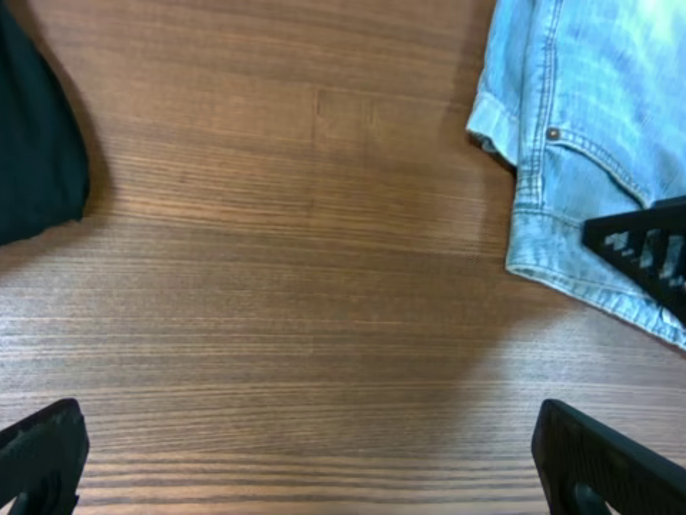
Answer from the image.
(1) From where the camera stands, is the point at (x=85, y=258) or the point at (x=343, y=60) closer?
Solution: The nearer one is the point at (x=85, y=258).
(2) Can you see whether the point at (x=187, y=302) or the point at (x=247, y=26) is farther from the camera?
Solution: the point at (x=247, y=26)
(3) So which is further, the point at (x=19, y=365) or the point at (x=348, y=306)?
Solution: The point at (x=348, y=306).
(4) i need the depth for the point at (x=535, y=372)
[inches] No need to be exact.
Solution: The point at (x=535, y=372) sits about 12 inches away.
